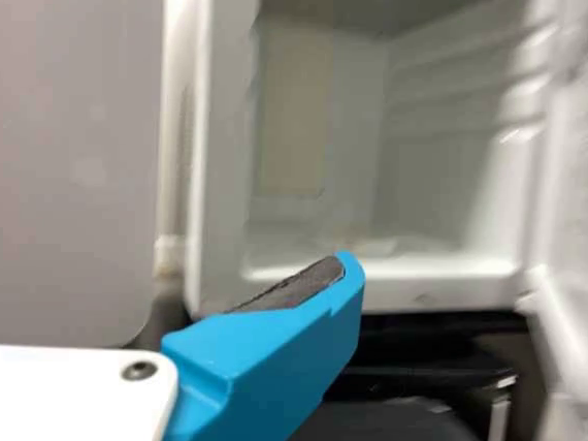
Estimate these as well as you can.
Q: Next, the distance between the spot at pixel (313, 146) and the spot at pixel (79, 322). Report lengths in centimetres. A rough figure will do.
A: 40
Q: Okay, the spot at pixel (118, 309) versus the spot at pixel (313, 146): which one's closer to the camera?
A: spot at pixel (118, 309)
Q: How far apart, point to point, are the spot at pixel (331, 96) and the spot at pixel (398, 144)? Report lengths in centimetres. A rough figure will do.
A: 11
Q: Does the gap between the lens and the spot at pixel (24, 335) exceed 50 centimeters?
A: no
